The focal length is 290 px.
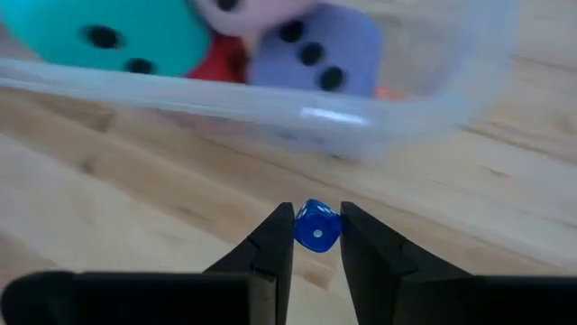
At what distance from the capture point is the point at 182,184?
27.2cm

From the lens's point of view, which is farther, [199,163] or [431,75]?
[199,163]

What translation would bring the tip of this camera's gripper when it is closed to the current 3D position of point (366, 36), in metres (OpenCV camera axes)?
(0.037, -0.096, 0.070)

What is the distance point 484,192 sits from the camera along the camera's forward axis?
0.720 feet

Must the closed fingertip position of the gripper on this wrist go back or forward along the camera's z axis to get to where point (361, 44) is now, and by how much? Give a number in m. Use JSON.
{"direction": "forward", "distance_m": 0.069}

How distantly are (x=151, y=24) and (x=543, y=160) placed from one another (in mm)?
276

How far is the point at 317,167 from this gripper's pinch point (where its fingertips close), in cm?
14.2

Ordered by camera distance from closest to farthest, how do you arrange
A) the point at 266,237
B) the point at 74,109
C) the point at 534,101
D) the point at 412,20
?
the point at 266,237 → the point at 534,101 → the point at 412,20 → the point at 74,109

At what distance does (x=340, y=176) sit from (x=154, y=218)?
0.174m

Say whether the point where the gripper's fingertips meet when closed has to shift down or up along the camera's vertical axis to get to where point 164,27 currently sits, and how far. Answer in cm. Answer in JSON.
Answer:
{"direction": "up", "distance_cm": 8.9}

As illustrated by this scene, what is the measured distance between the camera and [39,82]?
0.142 meters

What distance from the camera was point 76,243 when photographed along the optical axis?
0.281 m

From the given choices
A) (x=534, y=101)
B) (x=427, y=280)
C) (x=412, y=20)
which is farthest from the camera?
(x=412, y=20)

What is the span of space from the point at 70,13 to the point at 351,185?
8.04 inches

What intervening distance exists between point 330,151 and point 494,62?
152 mm

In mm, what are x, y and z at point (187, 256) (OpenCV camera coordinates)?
(-88, 82, 256)

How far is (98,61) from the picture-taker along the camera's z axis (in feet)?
0.522

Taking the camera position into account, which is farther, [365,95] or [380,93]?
[380,93]

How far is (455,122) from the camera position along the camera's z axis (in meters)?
0.235

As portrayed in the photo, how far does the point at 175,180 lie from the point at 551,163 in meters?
0.306

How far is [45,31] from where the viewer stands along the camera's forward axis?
0.138m

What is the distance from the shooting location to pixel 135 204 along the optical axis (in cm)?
27.8

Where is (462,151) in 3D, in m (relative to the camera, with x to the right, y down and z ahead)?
(0.136, -0.009, 0.229)

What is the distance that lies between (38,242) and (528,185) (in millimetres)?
438

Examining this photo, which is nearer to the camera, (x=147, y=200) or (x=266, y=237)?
(x=266, y=237)

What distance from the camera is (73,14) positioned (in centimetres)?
13.2

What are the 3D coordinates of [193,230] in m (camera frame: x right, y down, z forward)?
(-0.085, 0.060, 0.260)
